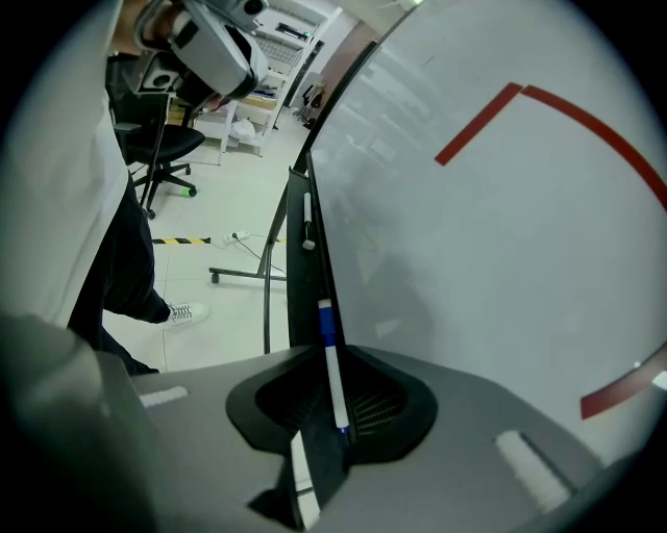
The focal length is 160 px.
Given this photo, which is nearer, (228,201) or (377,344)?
(377,344)

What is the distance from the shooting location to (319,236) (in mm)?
192

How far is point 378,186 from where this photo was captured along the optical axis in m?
0.12

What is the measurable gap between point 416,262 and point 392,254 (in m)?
0.02

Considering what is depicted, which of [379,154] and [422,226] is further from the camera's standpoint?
[379,154]

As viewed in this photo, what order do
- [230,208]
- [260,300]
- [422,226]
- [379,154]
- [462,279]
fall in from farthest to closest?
[230,208], [260,300], [379,154], [422,226], [462,279]

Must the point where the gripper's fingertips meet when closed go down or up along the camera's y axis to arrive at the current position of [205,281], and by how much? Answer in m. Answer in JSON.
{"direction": "down", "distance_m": 0.045}

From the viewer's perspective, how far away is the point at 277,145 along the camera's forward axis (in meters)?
2.17

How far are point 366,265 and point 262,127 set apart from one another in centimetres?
293.3

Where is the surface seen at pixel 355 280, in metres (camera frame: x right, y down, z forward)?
(0.019, 0.013, 0.129)

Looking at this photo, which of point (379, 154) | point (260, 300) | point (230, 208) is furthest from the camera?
point (230, 208)

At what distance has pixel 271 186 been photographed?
153.7 cm

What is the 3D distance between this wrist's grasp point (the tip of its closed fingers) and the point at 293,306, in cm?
4.3

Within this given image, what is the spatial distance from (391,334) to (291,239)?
14.0cm

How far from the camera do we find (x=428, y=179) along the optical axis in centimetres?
8.2

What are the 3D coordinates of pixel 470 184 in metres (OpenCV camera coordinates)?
(0.071, -0.042, 0.061)

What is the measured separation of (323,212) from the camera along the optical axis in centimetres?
20.7

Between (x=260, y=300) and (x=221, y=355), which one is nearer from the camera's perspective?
(x=221, y=355)

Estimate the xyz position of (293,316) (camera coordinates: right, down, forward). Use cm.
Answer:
(-3.4, 4.5, 13.0)

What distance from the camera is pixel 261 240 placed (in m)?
1.14

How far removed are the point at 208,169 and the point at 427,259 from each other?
2.04 m

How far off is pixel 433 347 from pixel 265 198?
5.478 ft

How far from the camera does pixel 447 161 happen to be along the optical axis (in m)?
0.07

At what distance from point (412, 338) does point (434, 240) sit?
56mm

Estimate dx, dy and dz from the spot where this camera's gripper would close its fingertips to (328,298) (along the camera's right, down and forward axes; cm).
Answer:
(0.3, -2.1, 4.4)

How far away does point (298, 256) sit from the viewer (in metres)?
0.17

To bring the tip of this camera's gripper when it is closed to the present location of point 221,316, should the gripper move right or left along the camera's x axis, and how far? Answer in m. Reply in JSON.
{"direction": "left", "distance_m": 0.618}
